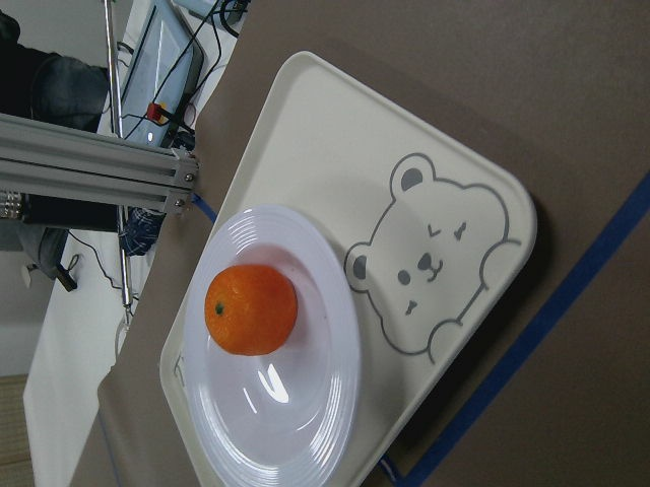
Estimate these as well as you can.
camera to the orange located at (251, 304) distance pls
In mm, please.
337
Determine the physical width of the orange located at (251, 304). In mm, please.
70
